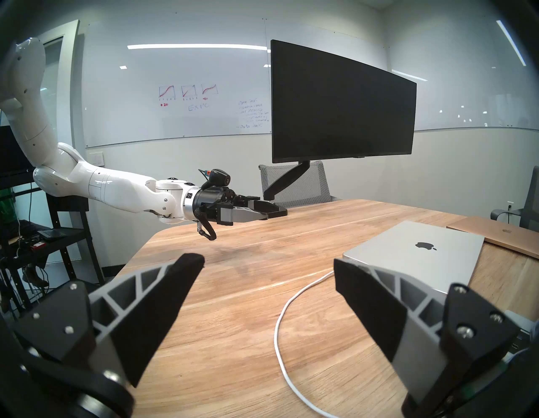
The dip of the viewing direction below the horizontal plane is 13°.
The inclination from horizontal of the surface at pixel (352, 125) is 82°.
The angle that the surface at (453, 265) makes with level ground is 0°.
